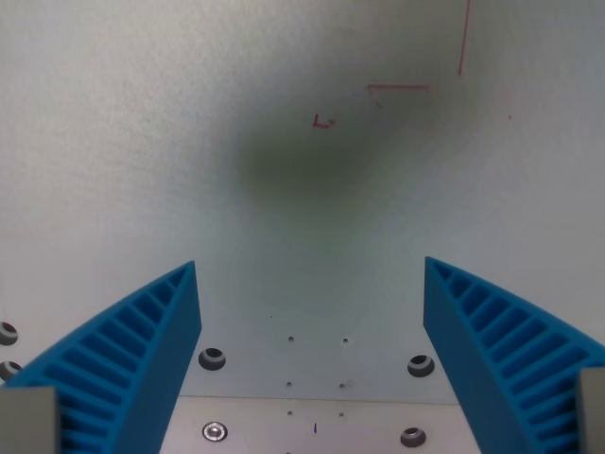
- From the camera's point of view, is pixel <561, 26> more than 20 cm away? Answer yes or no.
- yes
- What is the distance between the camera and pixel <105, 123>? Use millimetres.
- That's 251 mm.
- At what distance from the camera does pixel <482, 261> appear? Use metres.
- Approximately 0.283 m.
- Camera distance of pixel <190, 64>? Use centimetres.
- 24.1 cm.
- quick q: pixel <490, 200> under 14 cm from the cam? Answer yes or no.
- no
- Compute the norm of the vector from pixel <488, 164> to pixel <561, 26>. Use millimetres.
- roughly 63 mm
